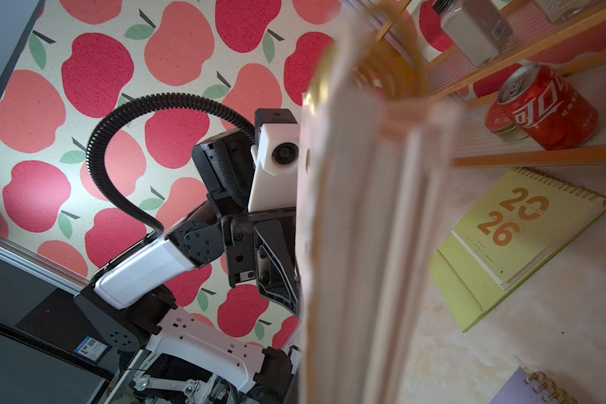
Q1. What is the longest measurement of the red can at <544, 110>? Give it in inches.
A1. Around 4.9 inches

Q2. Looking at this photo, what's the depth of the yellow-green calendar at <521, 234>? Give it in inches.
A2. Around 13.0 inches

